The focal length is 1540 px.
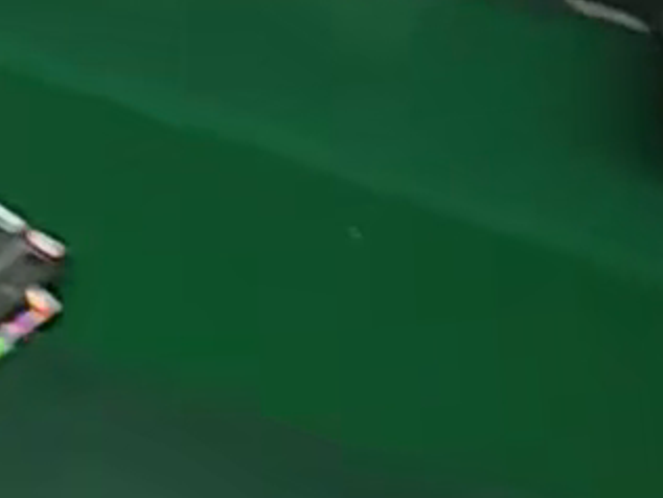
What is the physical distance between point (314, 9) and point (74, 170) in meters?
0.201

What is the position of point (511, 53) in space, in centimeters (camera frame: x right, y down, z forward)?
(12.1, -13.2, 103.8)

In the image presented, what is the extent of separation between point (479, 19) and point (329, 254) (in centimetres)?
18.9

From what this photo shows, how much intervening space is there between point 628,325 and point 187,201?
0.301 metres

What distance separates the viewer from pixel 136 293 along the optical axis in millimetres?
1044

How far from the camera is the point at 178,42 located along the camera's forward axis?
3.478 ft

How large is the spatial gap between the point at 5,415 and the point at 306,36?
32.8cm

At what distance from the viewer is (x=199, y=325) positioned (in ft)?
3.434

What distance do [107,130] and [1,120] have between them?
0.074 meters

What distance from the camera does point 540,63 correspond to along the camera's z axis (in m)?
1.032

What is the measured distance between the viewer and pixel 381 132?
1051 mm

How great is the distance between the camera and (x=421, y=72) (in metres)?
1.047

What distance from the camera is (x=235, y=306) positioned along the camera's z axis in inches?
41.37

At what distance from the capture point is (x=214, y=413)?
3.418 ft

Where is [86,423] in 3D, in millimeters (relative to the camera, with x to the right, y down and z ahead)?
(-163, 116, 1028)

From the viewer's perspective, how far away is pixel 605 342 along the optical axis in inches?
39.48

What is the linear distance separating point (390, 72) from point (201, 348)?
22.8cm

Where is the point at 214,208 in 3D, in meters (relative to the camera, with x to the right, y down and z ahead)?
(-0.080, -0.028, 1.053)
